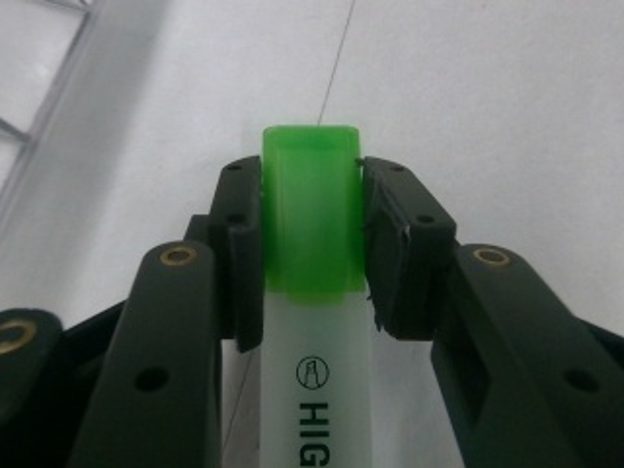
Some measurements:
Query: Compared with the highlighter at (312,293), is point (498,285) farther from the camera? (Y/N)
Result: N
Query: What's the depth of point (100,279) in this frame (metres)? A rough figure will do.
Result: 0.11
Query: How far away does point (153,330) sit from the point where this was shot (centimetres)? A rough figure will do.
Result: 6
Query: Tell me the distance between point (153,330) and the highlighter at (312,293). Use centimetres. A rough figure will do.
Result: 4
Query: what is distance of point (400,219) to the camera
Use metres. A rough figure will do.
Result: 0.08
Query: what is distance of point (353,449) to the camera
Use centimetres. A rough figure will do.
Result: 9
